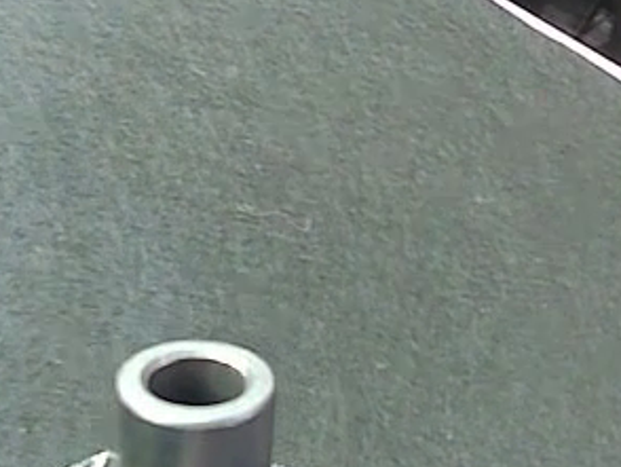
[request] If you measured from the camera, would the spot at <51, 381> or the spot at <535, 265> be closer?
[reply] The spot at <51, 381>, I think.
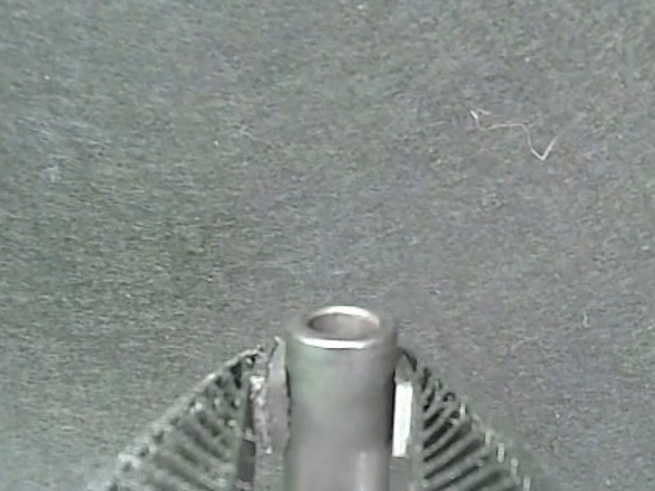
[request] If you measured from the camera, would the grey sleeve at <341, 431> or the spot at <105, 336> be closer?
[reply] The grey sleeve at <341, 431>, I think.
